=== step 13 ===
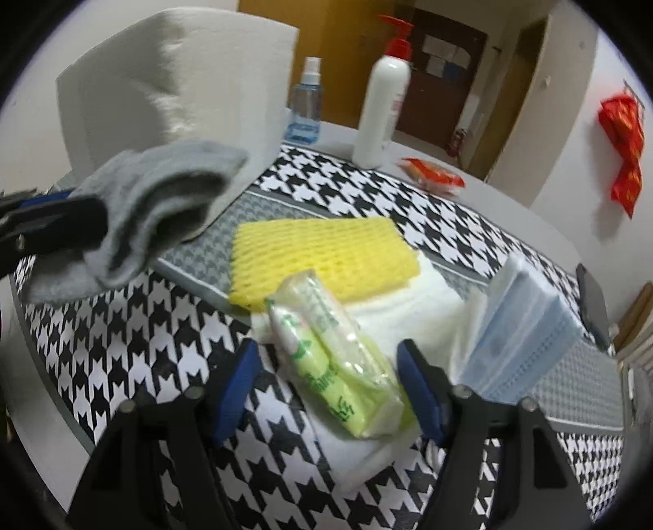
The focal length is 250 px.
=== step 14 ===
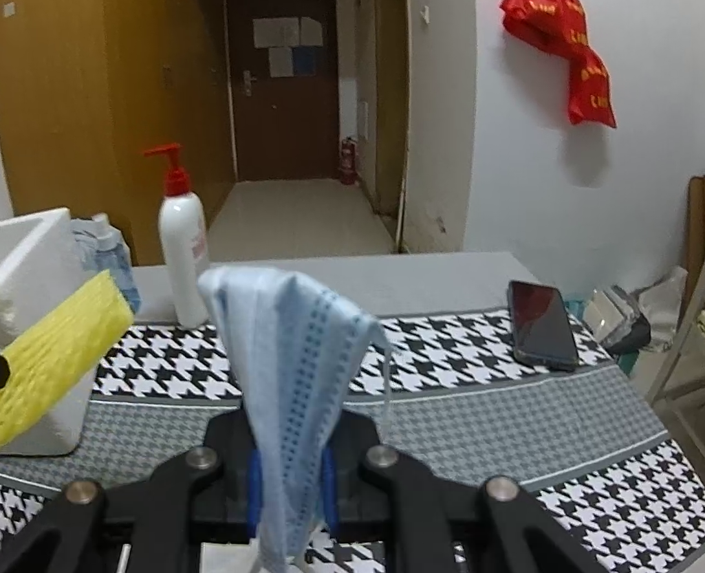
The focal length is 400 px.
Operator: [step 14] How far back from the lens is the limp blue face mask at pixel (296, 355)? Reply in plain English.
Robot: The estimated depth of the limp blue face mask at pixel (296, 355) from the camera is 0.089 m.
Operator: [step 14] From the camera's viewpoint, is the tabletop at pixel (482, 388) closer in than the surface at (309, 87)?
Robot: yes
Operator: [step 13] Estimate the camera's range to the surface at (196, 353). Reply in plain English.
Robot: The range from the camera to the surface at (196, 353) is 0.117 m.
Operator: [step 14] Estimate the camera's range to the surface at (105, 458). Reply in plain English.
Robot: The z-distance from the camera to the surface at (105, 458) is 0.250 m.
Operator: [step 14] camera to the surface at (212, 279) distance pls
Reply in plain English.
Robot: The estimated depth of the surface at (212, 279) from the camera is 0.095 m.
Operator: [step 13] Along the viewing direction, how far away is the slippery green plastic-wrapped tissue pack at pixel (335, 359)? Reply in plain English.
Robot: The slippery green plastic-wrapped tissue pack at pixel (335, 359) appears at a camera distance of 0.099 m.
